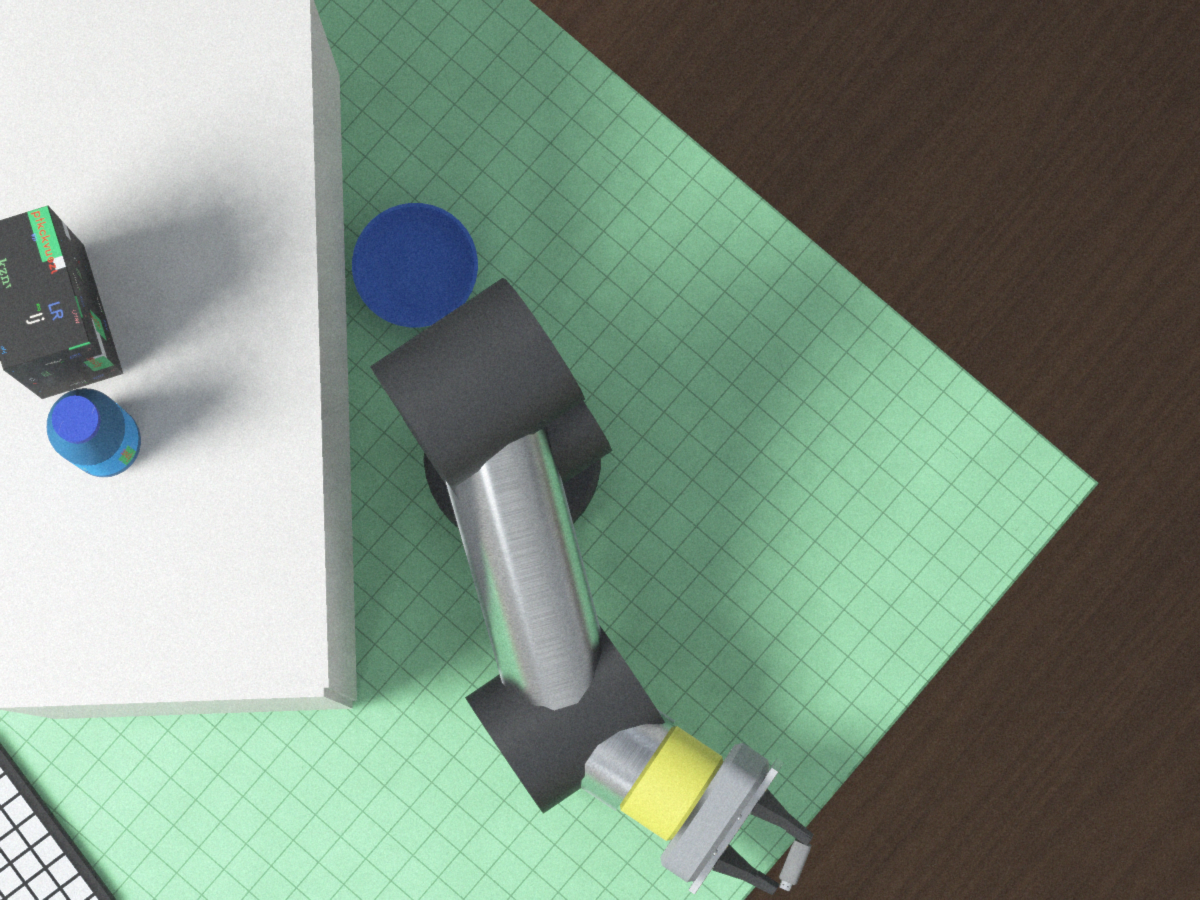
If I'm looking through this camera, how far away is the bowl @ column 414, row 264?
2.71 m
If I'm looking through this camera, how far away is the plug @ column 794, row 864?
2.57 m
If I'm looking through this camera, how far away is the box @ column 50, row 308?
2.25 m
